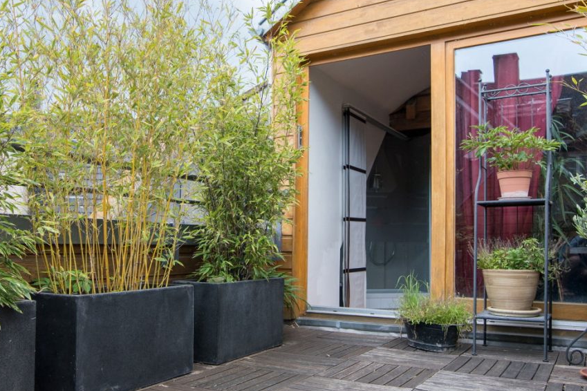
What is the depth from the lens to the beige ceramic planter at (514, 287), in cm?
367.6
